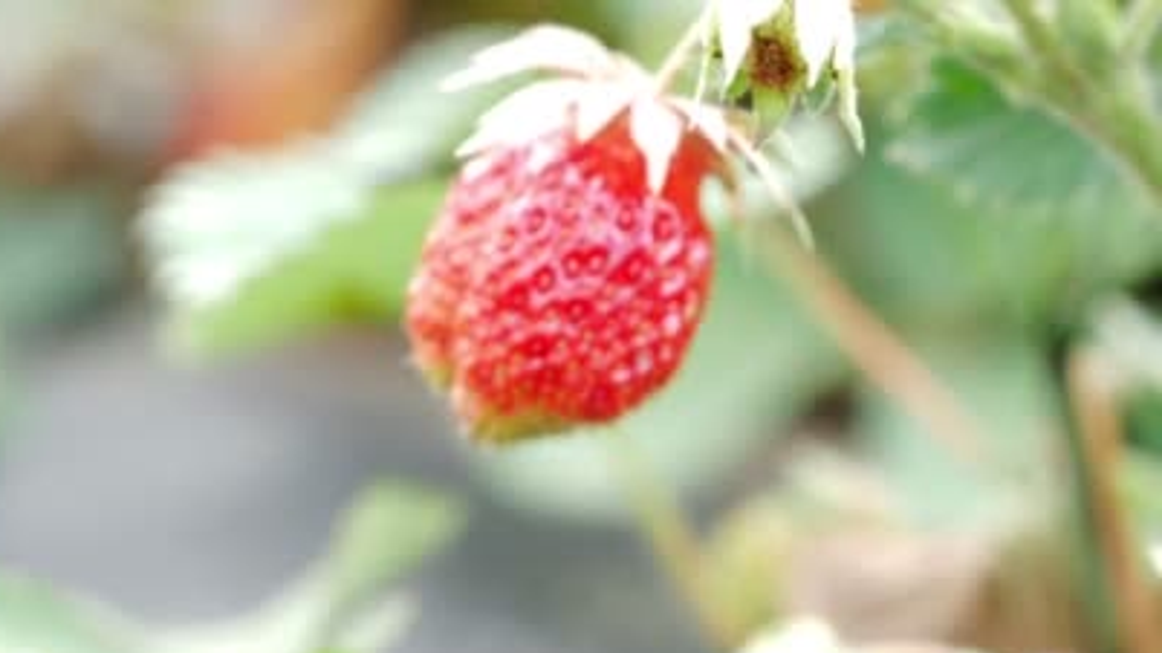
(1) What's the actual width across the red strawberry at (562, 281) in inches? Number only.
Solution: 1.1
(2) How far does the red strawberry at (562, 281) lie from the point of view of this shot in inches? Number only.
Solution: 13.6
